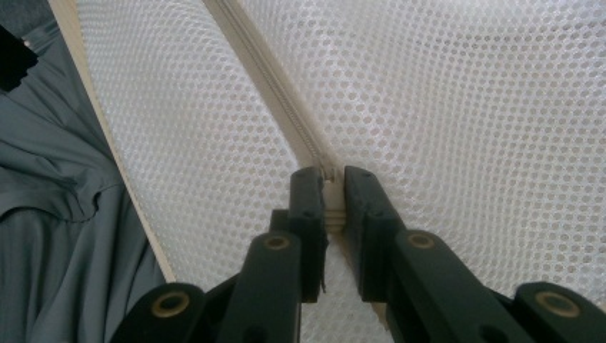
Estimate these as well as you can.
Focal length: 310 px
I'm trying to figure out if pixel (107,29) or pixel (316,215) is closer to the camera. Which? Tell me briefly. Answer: Pixel (316,215), by the look of it.
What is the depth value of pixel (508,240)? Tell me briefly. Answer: The depth is 0.119 metres.
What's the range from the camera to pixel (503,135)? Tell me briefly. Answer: Looks like 0.137 metres.
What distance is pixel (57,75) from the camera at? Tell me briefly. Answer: The depth is 0.274 metres.
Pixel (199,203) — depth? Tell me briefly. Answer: Approximately 0.123 metres.
